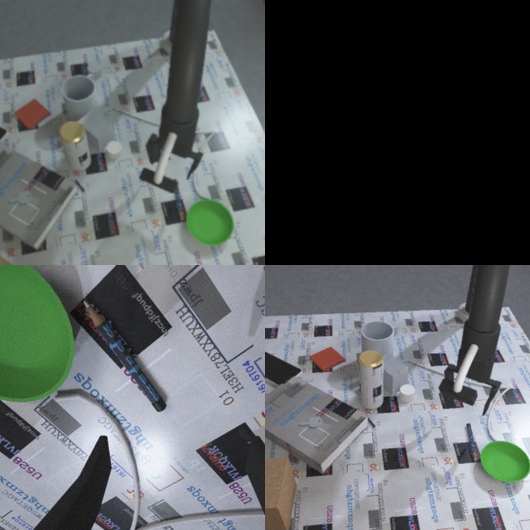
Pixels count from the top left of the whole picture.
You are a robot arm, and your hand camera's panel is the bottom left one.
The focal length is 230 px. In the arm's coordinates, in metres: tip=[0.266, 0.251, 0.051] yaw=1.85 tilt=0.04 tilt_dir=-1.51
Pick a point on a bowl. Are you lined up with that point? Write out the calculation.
Bowl: at (23, 335)
Spot straight below the gripper: (177, 398)
Error right in the picture ≈ -0.112 m
Error up in the picture ≈ 0.052 m
Picture right, in the arm's axes = (cos(yaw), sin(yaw)) = (cos(1.85), sin(1.85)) = (-0.276, 0.961)
Picture up, in the arm's axes = (-sin(yaw), cos(yaw)) = (-0.961, -0.276)
Move = error right × picture right + error up × picture up = -0.112 × (-0.276, 0.961) + 0.052 × (-0.961, -0.276) = (-0.019, -0.122) m
Target = tip + move = (0.266, 0.251) + (-0.019, -0.122) = (0.247, 0.129) m
Distance to move = √((-0.019)² + (-0.122)²) = 0.123 m
Lined up (within 0.02 m)? 0.123 ≥ 0.02, so no
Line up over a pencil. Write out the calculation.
Pencil: at (126, 359)
Spot straight below the gripper: (177, 398)
Error right in the picture ≈ -0.037 m
Error up in the picture ≈ 0.035 m
Picture right, in the arm's axes = (cos(yaw), sin(yaw)) = (cos(1.85), sin(1.85)) = (-0.276, 0.961)
Picture up, in the arm's axes = (-sin(yaw), cos(yaw)) = (-0.961, -0.276)
Move = error right × picture right + error up × picture up = -0.037 × (-0.276, 0.961) + 0.035 × (-0.961, -0.276) = (-0.023, -0.045) m
Target = tip + move = (0.266, 0.251) + (-0.023, -0.045) = (0.243, 0.206) m
Distance to move = √((-0.023)² + (-0.045)²) = 0.051 m
Already lined up (within 0.02 m)? 0.051 ≥ 0.02, so no
